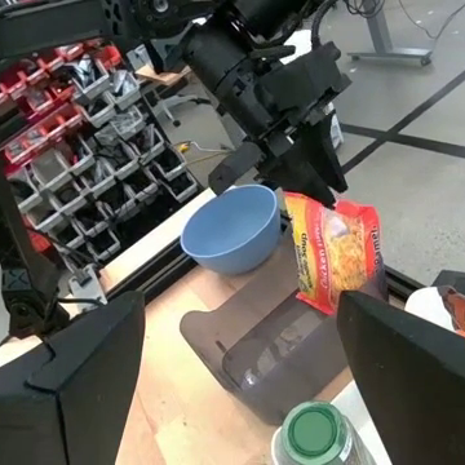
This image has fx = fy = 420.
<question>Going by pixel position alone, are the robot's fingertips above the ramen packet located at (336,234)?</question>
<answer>no</answer>
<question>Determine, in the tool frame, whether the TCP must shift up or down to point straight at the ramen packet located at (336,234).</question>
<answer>down</answer>
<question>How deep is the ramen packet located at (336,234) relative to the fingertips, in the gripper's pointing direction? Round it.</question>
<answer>28 cm</answer>
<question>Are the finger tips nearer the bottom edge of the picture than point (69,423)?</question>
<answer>no</answer>
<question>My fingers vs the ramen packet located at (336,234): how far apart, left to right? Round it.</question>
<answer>12 cm right</answer>
